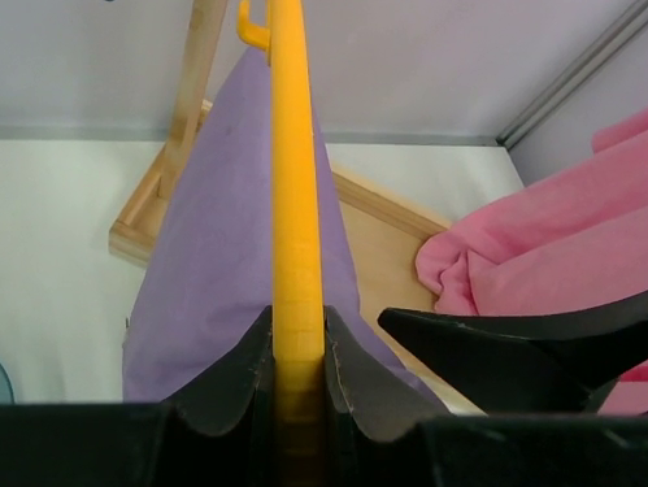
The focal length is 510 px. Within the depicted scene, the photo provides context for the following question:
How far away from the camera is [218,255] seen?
0.209 meters

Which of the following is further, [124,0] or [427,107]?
[427,107]

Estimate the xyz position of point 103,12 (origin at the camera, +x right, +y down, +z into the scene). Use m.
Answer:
(-0.232, -0.243, 0.522)

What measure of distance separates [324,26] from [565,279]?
413mm

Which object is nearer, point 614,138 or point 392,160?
point 614,138

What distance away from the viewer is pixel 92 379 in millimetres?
509

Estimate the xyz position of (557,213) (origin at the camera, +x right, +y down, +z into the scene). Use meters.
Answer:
(0.298, -0.038, 0.661)

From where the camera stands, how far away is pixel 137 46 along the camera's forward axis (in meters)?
0.572

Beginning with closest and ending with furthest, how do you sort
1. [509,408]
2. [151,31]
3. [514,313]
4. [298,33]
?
[298,33] < [509,408] < [151,31] < [514,313]

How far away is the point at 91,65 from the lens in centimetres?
57.6

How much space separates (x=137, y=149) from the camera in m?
0.659

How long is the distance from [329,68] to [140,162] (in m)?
0.284

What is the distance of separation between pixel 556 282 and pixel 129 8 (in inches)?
21.83

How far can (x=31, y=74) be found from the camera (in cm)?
56.2

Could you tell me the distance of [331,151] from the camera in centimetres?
79.3

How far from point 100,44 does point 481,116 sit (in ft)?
2.098

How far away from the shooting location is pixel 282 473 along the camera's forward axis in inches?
3.59

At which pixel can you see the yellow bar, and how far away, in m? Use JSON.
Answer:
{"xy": [298, 174], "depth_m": 0.117}

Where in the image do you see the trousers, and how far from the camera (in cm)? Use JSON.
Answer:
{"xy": [207, 265], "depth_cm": 20.9}
